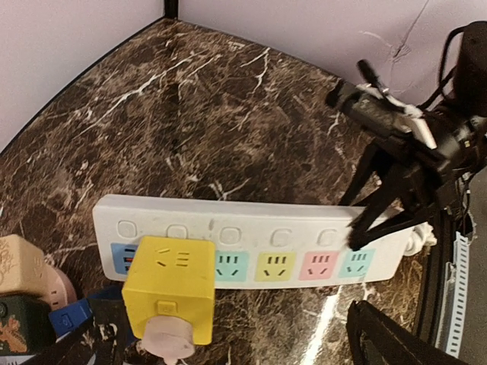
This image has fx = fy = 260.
Question: With a barrier placed midway between the pink round plug and the strip, which side of it in the image, left or right, would the arm reach to grab the strip?
Answer: right

Question: Scanning the image from right to left, is the strip passed before the cube at (169,285)?
Answer: yes

Question: To set a cup down right next to the cube at (169,285), which side of the image should it go on, left or right?
Answer: left

